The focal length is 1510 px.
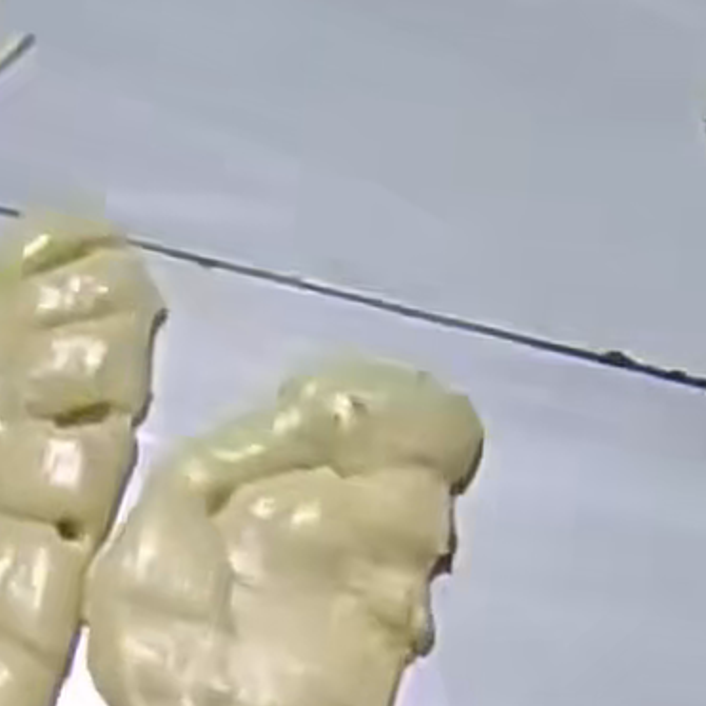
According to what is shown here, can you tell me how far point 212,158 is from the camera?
23.07 inches

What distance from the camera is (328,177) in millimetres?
592

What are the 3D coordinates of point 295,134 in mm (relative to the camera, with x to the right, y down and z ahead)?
(-23, -86, 596)

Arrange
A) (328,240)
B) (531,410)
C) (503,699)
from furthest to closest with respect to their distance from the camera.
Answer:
(328,240) → (531,410) → (503,699)

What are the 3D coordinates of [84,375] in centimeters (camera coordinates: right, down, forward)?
(-9.2, 0.8, 51.8)

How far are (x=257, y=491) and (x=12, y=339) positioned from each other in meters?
0.11

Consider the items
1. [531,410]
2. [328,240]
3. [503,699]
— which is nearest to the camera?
[503,699]

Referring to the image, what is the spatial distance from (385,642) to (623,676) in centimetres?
7.2

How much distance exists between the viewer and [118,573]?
471mm

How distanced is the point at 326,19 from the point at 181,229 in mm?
119

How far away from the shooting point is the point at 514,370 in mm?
511

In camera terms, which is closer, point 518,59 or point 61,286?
point 61,286

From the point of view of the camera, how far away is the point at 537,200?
0.60 metres

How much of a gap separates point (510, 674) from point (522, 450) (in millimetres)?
76

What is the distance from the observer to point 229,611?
1.515 feet

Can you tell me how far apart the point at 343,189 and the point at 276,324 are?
0.08 meters

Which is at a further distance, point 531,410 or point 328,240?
point 328,240

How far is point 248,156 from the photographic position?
1.933 ft

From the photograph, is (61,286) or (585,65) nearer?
(61,286)

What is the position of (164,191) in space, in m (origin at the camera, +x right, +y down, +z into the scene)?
(-0.072, -0.061, 0.576)

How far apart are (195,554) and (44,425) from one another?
0.07 meters

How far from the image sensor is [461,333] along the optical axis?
0.52 meters

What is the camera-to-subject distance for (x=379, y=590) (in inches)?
18.47
